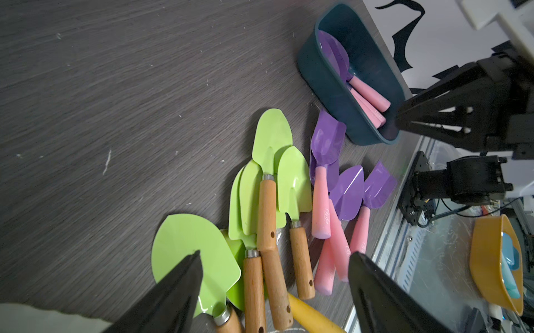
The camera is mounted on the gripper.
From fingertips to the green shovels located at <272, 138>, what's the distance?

~19.9 cm

